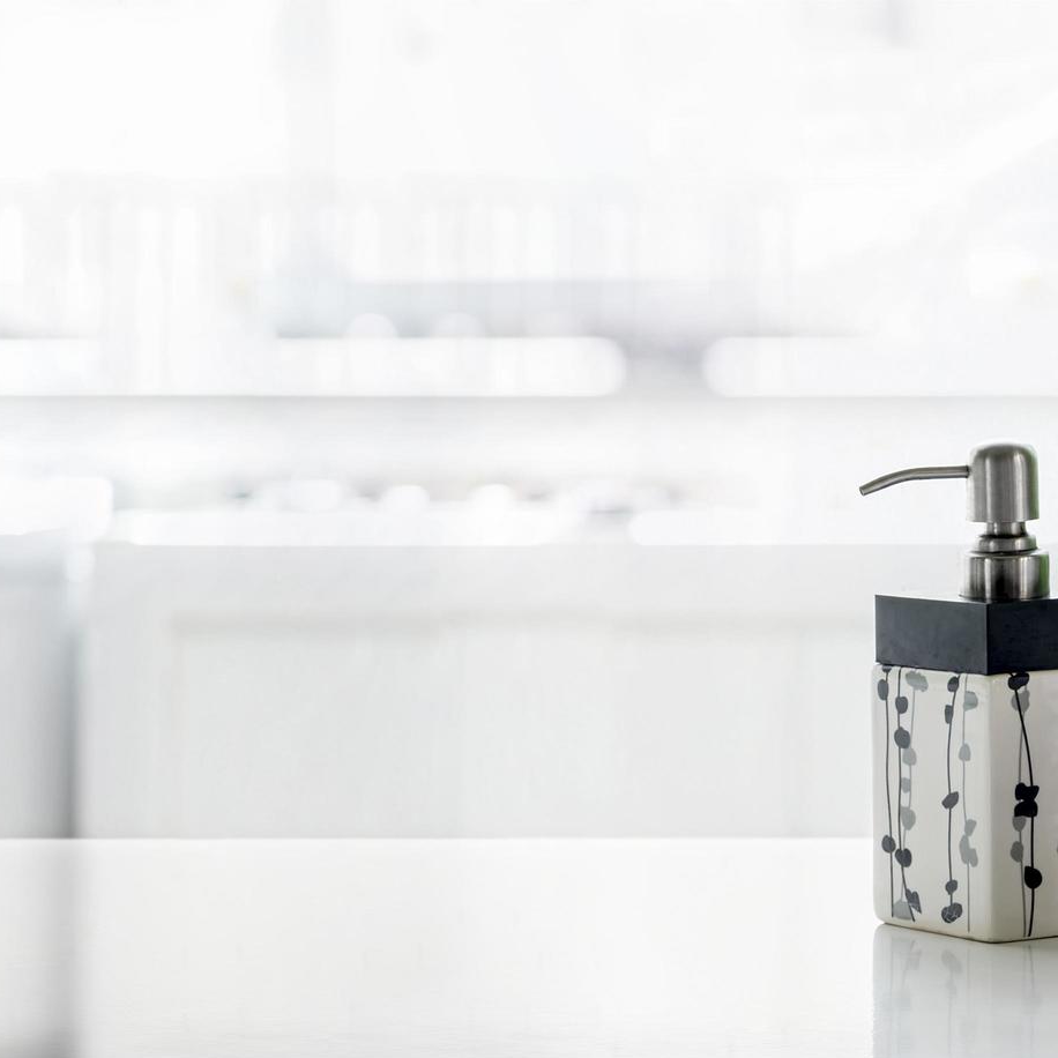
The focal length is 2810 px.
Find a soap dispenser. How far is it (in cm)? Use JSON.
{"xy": [1004, 736], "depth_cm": 100.5}
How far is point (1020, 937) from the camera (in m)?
1.031
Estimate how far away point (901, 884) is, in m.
1.052
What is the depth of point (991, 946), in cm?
102.6
